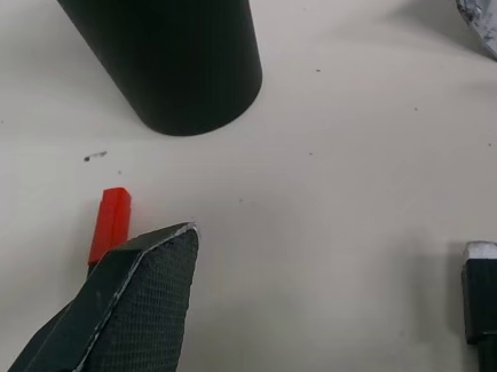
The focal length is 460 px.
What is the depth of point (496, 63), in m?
0.20
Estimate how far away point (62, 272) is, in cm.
15.7
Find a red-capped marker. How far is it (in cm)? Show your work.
Position in the image: (110, 223)
Endpoints: (95, 225), (128, 232)
Apparent size = sqrt((128 - 95)**2 + (232 - 225)**2) = 34 px
Actual size ~ 1.1 cm
Distance from the camera = focal length * actual size / apparent size = 460 * 1.1 / 34 = 14.9 cm
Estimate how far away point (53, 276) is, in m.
0.16
